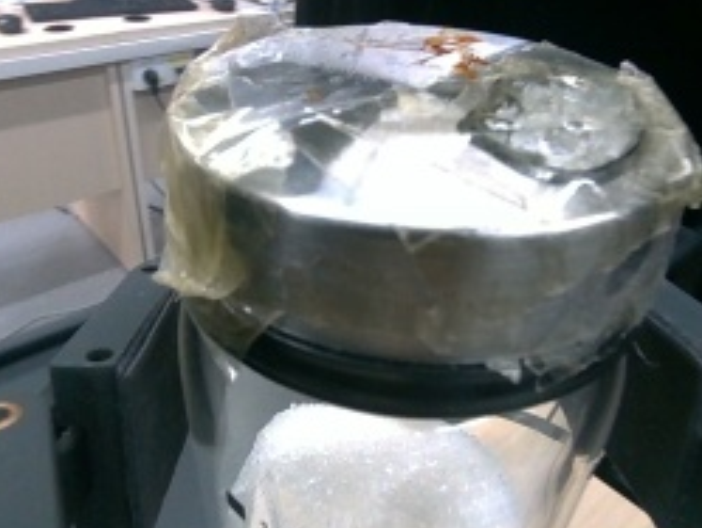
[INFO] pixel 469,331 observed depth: 5.9 centimeters
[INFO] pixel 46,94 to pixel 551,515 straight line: 159.9 centimeters
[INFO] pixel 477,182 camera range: 5.8 centimeters
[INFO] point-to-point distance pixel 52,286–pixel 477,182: 200.2 centimeters
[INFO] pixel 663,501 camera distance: 8.5 centimeters
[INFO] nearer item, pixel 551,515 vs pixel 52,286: pixel 551,515
